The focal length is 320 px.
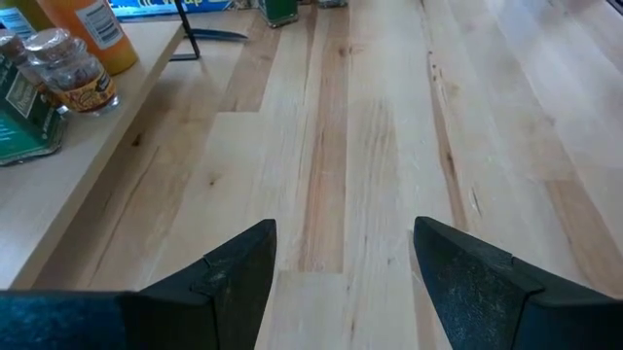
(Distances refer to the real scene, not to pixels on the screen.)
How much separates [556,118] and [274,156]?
25.1 centimetres

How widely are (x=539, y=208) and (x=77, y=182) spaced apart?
32.7 centimetres

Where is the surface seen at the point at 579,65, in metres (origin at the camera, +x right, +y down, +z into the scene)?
(0.271, -0.115, 0.318)

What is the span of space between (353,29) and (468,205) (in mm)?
272

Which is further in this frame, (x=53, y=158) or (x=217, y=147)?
(x=217, y=147)

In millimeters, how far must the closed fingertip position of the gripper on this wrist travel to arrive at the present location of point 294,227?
126

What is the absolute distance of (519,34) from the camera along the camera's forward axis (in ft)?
1.185

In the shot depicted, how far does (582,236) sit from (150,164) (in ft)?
1.112

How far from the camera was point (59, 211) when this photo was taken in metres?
0.202

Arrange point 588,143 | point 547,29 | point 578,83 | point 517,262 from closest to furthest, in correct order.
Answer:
point 517,262 → point 588,143 → point 578,83 → point 547,29

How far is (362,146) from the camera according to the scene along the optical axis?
0.275 metres

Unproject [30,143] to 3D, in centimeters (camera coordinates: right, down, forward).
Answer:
(-20.0, -2.5, 22.1)

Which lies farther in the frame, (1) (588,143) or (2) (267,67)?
(2) (267,67)

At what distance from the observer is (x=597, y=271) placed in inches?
7.69

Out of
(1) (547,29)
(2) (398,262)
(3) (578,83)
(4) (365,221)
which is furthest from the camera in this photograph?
(1) (547,29)

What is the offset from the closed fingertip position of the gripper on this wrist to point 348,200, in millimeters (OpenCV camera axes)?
(17, -2, 132)

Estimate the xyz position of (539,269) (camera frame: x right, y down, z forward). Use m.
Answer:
(0.049, 0.020, 0.067)

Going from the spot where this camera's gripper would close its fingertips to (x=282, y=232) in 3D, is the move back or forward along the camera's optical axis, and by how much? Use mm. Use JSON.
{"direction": "forward", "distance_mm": 120}

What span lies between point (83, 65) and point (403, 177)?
26.0cm

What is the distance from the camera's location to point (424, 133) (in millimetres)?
279

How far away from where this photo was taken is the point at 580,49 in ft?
1.097

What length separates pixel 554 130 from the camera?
0.268 m

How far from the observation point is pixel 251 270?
3.07 inches

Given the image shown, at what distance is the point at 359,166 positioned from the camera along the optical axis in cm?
26.1

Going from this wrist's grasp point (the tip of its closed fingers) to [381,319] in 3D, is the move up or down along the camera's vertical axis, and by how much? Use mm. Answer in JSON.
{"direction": "down", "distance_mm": 66}

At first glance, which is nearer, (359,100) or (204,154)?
(204,154)

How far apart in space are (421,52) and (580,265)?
256 mm
